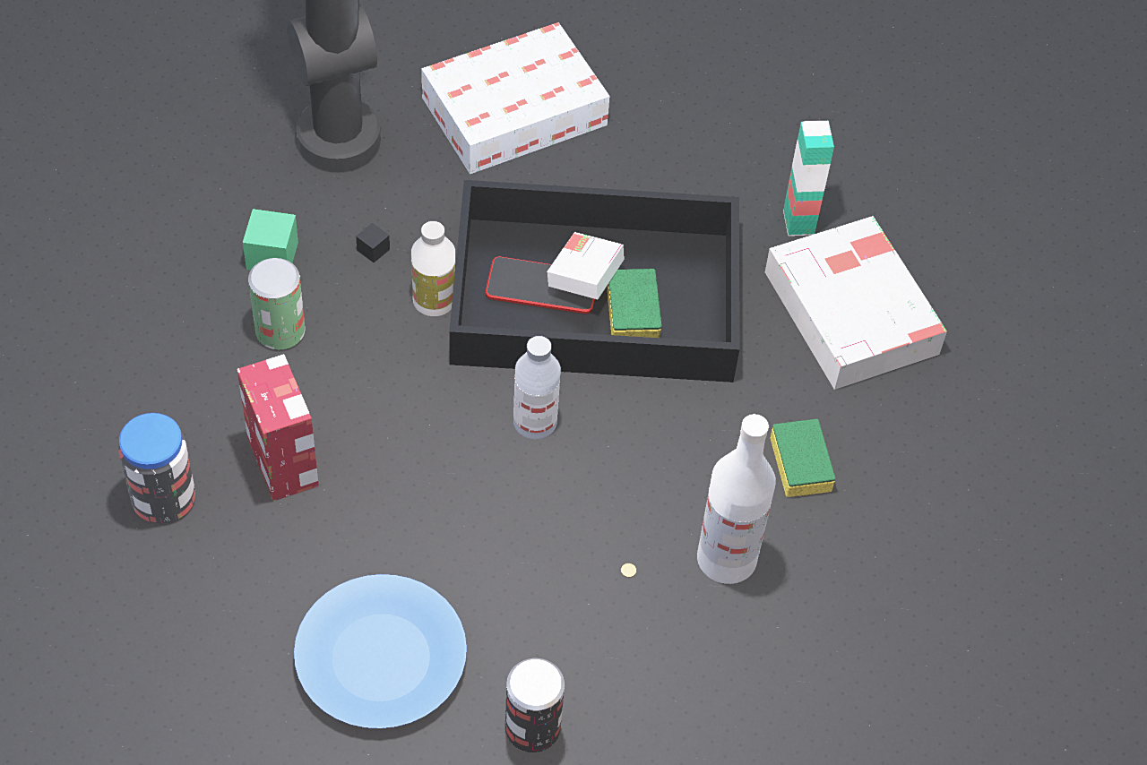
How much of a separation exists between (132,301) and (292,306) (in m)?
0.252

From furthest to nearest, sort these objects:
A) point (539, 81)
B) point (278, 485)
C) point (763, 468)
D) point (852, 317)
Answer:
point (539, 81) → point (852, 317) → point (278, 485) → point (763, 468)

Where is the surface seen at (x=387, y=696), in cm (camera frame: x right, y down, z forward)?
(-22.2, 37.5, 244.6)

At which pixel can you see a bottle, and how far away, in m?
[433, 270], 2.694 m

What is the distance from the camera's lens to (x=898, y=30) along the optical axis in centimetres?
312.5

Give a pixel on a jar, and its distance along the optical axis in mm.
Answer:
[157,468], 2468 mm

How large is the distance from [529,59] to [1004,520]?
3.137 feet

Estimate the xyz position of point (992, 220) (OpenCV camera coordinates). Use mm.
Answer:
(597, -231, 2917)

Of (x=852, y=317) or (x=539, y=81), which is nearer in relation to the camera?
(x=852, y=317)

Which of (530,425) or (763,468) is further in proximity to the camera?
(530,425)

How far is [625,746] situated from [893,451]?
557mm

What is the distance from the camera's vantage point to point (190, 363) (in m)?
2.714

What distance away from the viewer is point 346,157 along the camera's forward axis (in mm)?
2889

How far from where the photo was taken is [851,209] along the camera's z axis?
9.573 ft

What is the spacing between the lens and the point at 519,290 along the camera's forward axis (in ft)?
9.165

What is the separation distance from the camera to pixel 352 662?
246.9cm

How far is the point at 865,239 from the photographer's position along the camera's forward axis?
2.816m

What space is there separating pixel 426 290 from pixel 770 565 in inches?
23.16

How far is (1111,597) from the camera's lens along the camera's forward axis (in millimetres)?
2573
